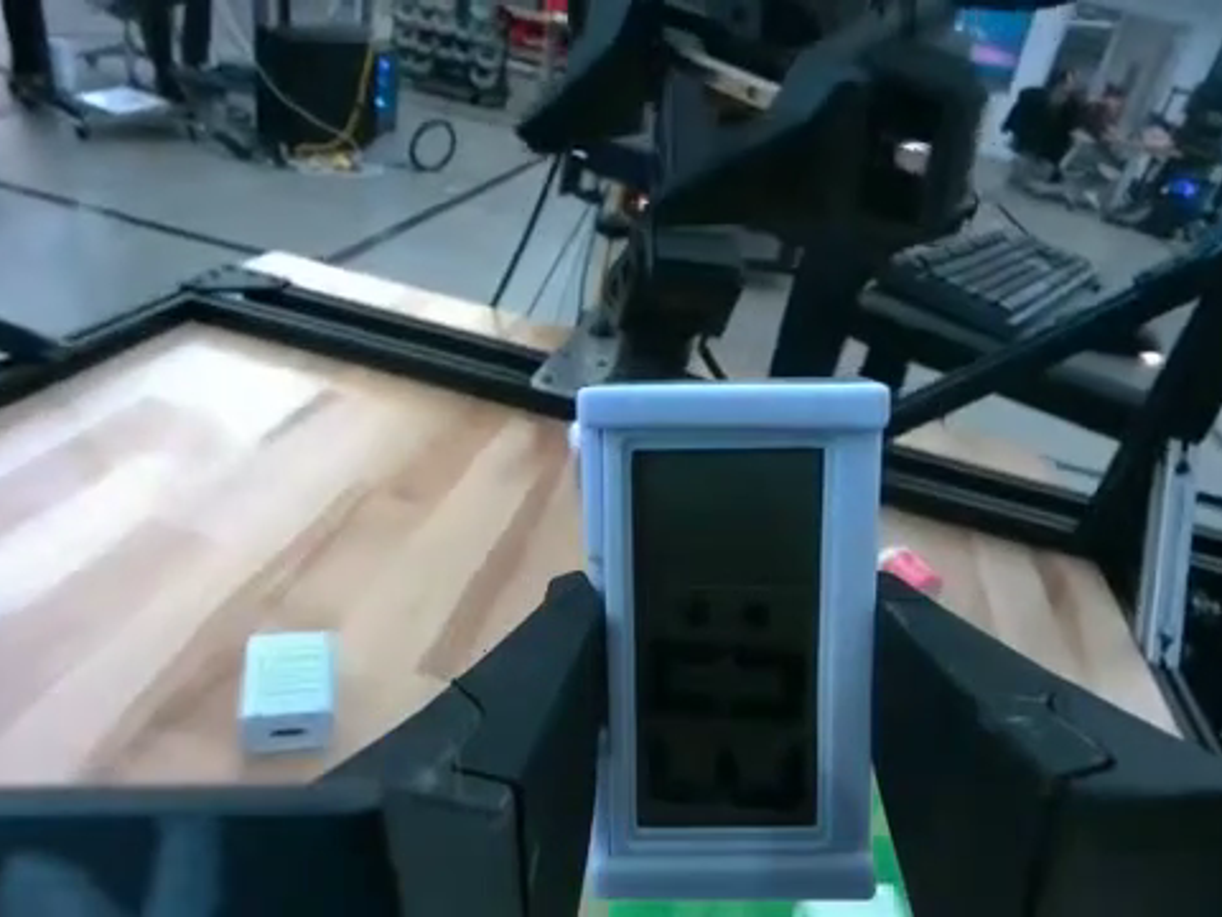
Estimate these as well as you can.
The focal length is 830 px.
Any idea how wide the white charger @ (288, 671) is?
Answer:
approx. 3.6 centimeters
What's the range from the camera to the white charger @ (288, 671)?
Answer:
approx. 34.5 centimeters
